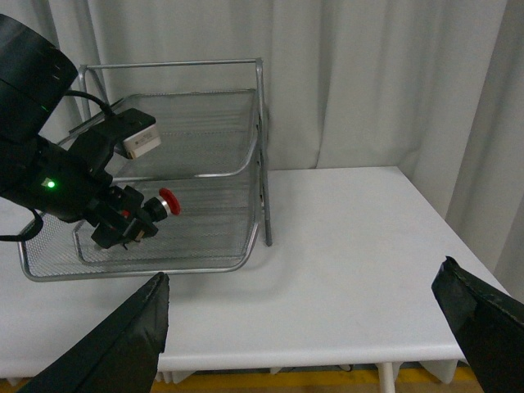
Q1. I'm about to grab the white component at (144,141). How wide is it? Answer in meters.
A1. about 0.021 meters

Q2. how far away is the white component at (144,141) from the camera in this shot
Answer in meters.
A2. about 0.302 meters

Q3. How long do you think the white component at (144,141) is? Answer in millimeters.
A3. about 35 millimeters

